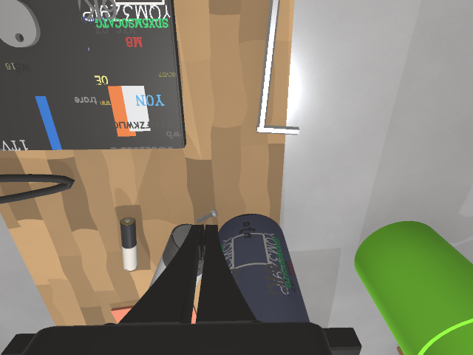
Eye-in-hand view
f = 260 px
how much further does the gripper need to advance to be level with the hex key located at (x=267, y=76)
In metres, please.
Close to 0.06 metres.
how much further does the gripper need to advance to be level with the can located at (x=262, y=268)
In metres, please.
Close to 0.01 metres.
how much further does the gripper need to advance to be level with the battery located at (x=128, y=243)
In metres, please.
Close to 0.06 metres.
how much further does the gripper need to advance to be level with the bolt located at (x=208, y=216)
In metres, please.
Close to 0.06 metres.
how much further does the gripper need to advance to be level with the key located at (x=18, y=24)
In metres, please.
Close to 0.05 metres.
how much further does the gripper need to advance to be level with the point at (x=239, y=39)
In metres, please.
Close to 0.06 metres.
